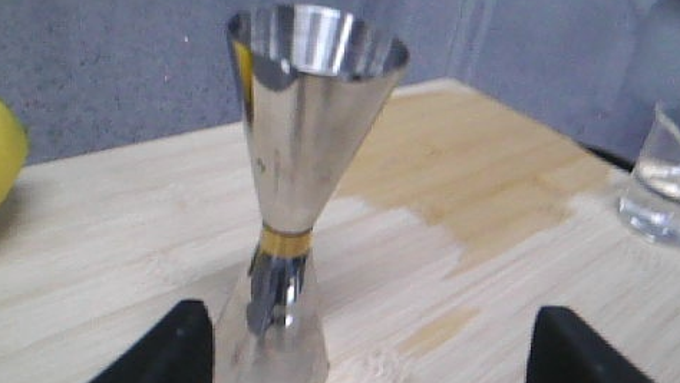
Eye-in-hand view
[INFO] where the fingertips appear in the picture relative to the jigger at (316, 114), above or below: Below.
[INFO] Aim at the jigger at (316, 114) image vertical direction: Up.
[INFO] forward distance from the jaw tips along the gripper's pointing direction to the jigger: 6.4 cm.
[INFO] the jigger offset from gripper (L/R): 1.3 cm left.
